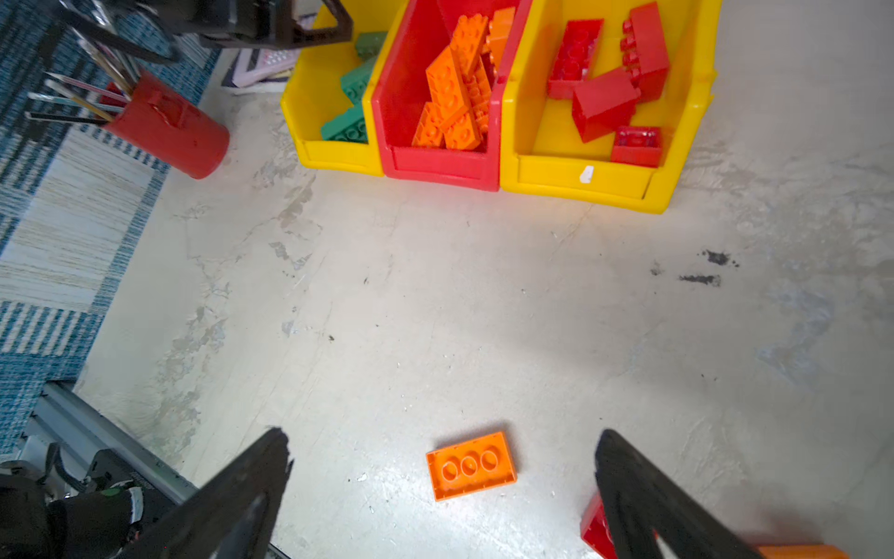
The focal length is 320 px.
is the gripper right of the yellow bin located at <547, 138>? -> No
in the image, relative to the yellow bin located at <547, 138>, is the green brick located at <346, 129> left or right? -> left
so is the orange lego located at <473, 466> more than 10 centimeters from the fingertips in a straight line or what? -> Yes
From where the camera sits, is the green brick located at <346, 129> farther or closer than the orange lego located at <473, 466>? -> farther
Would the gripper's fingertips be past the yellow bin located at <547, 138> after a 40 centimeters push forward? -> Yes
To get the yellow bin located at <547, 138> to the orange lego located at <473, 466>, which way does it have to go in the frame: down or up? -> down
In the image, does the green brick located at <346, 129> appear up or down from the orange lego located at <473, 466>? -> up
